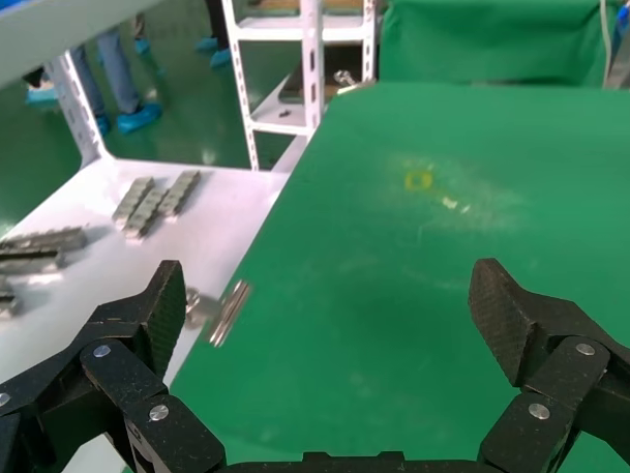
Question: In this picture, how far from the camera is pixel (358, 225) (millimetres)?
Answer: around 495 millimetres

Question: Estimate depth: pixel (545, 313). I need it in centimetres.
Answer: around 12.2 centimetres

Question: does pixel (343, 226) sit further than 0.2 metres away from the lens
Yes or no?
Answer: yes

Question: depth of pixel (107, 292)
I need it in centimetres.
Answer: around 60.2 centimetres

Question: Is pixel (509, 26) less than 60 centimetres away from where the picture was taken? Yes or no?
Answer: no

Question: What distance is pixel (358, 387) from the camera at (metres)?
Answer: around 0.347 metres

